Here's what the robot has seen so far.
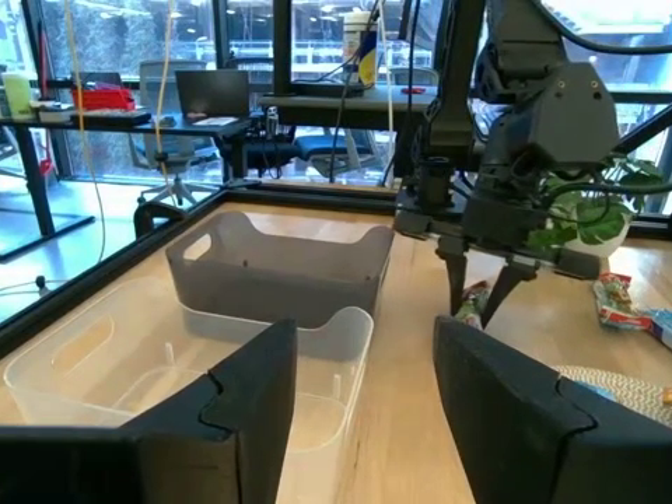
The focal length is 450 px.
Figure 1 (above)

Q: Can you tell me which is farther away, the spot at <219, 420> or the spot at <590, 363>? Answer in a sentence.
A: The spot at <590, 363> is farther.
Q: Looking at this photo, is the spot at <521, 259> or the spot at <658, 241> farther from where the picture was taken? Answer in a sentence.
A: The spot at <658, 241> is deeper.
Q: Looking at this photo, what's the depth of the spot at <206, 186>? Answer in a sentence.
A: That's 3.456m.
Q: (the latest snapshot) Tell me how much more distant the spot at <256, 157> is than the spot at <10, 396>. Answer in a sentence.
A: The spot at <256, 157> sits 2.326m further back.
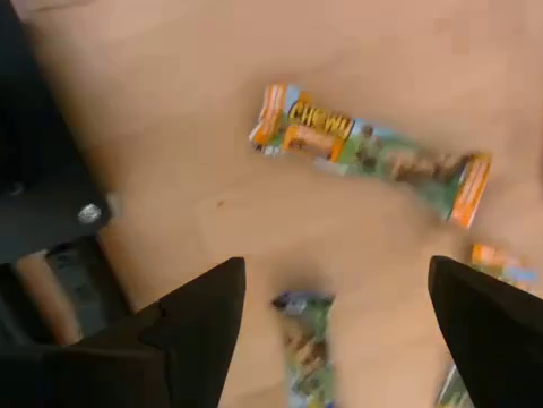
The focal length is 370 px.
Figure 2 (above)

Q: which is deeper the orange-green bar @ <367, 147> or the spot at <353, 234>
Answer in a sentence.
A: The spot at <353, 234> lies farther out.
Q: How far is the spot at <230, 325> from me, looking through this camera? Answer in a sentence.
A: It's roughly 0.093m from the lens.
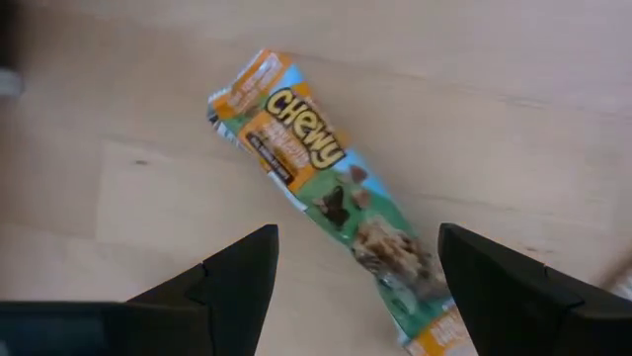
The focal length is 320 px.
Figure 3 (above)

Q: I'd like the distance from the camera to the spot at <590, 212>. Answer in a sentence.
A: I'd say 0.135m.
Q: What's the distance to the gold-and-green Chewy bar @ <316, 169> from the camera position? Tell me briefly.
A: Maybe 0.119m.
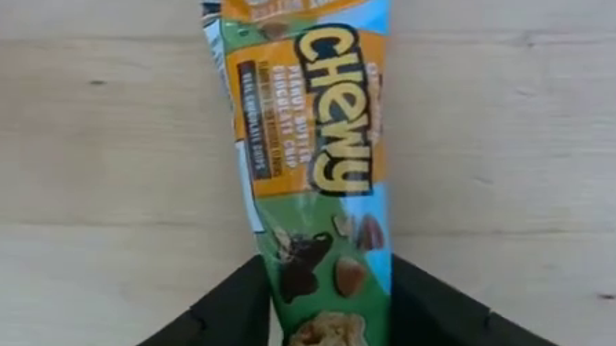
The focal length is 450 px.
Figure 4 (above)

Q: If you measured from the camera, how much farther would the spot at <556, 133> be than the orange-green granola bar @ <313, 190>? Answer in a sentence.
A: That's about 0.025m.
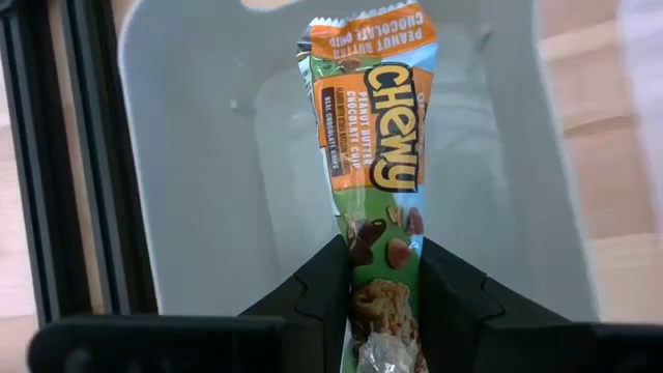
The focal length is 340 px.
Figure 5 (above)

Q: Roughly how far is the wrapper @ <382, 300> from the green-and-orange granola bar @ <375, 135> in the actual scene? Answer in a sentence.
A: My estimate is 0.041m.
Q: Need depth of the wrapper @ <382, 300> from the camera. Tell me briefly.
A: 0.081m or so.
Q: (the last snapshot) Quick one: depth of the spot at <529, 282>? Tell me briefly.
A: Maybe 0.154m.
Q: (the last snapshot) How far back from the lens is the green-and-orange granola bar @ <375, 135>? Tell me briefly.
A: 0.087m or so.
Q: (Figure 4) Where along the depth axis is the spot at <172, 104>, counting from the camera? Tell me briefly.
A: Maybe 0.108m.
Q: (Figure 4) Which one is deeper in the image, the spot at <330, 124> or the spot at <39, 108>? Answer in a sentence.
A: I think the spot at <39, 108>.
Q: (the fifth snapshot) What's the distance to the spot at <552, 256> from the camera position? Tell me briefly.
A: Close to 0.152m.
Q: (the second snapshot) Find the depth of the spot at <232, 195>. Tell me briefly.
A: Around 0.220m.
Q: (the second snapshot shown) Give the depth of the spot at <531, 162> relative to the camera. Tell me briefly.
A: 0.220m.
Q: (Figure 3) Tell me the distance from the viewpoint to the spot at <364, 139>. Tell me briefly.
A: Maybe 0.133m.
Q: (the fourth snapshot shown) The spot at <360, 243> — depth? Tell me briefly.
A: Estimated at 0.082m.
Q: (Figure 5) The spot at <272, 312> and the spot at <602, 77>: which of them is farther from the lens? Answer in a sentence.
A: It would be the spot at <602, 77>.
